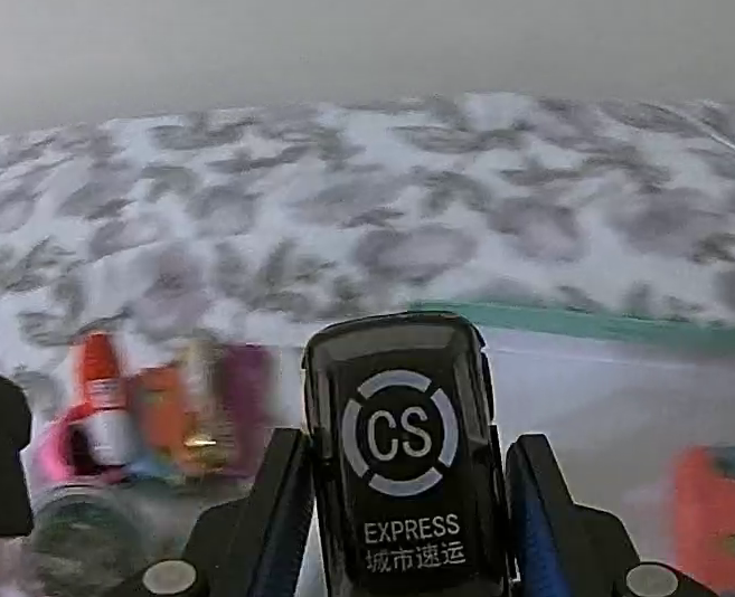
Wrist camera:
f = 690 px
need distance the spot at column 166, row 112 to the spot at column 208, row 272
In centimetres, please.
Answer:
23.0 cm
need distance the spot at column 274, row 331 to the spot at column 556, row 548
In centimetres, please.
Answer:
31.1 cm
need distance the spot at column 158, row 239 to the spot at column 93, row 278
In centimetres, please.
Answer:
5.2 cm
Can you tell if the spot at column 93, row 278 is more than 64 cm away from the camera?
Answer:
No
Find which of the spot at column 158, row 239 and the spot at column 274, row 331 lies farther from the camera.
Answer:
The spot at column 158, row 239
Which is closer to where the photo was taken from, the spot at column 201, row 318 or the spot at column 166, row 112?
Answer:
The spot at column 201, row 318
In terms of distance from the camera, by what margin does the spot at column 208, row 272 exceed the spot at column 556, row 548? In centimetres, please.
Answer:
33.8 cm
